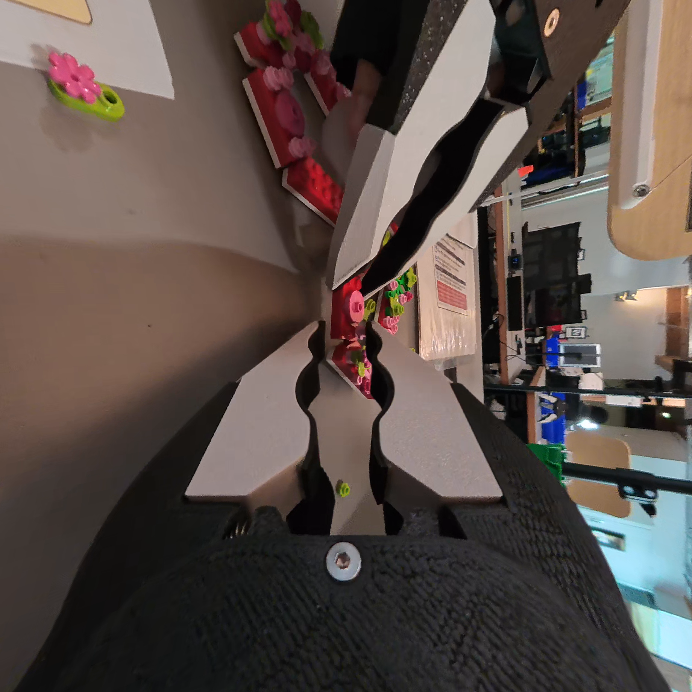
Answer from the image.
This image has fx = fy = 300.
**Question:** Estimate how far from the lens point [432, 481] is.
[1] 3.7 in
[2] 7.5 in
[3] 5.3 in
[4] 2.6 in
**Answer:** 4

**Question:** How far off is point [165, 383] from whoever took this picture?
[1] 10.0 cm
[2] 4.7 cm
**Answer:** 1

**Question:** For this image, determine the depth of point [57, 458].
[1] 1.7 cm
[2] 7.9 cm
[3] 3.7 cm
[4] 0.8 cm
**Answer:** 2

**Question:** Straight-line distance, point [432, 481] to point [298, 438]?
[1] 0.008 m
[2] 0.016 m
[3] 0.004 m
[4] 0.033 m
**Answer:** 4

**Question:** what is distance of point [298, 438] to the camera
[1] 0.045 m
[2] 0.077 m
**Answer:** 2

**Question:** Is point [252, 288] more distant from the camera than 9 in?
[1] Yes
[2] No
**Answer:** 2

